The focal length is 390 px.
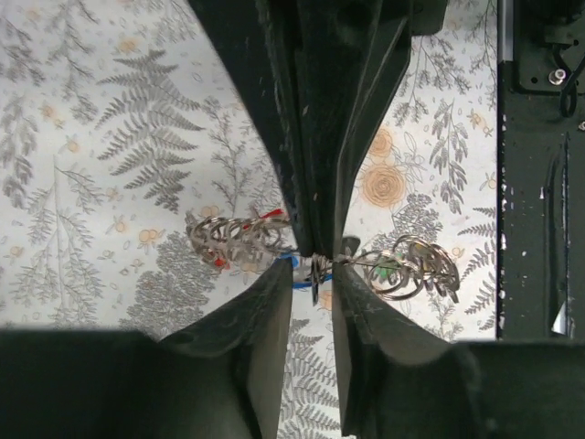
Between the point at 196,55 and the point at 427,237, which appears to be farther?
the point at 196,55

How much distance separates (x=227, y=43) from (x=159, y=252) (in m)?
0.302

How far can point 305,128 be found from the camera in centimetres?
10.0

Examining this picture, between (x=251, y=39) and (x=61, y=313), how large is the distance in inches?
14.17

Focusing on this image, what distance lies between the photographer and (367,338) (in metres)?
0.075

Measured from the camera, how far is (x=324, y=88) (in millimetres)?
92

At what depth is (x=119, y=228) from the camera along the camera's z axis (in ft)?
1.205

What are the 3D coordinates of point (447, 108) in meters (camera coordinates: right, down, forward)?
(0.148, -0.106, 0.367)

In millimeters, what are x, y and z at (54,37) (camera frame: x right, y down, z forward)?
(-227, -174, 387)

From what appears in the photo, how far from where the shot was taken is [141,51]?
383mm

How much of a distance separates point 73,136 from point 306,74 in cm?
35.6

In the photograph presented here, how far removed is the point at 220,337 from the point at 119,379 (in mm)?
45

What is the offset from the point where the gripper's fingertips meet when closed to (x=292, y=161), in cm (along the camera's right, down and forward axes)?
(-0.7, -3.6, -4.1)

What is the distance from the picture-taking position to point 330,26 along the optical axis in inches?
3.21

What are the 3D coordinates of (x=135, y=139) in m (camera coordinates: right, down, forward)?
(-0.145, -0.074, 0.375)

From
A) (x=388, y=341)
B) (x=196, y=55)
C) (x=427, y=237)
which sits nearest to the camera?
(x=388, y=341)

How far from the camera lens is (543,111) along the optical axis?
1.184ft

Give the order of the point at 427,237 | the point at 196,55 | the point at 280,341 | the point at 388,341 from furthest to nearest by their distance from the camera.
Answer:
the point at 196,55
the point at 427,237
the point at 280,341
the point at 388,341

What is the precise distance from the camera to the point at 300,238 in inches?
5.02

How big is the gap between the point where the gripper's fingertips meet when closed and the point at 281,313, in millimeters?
20

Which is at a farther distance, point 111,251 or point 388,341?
point 111,251

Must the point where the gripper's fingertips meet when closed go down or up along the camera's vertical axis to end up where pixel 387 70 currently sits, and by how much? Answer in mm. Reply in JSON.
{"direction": "up", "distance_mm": 70}

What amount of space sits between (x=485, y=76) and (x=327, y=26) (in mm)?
352

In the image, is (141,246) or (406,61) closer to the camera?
(406,61)

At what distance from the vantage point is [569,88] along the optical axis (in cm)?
35.2

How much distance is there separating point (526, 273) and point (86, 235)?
1.334 feet

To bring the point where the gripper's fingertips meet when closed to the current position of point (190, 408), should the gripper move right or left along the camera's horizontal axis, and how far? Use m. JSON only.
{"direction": "left", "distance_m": 0.020}
